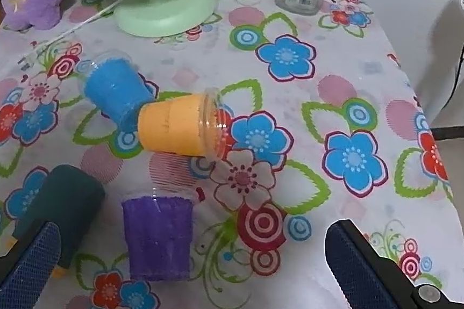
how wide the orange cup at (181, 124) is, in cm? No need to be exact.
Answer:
6 centimetres
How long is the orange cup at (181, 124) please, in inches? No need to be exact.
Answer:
4 inches
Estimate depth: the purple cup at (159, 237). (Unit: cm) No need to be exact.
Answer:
26 centimetres
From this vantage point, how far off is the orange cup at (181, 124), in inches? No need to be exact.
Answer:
13 inches
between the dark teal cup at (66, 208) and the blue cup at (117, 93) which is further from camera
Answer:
The blue cup
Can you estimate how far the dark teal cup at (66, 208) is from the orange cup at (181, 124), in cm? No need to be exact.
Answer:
14 centimetres
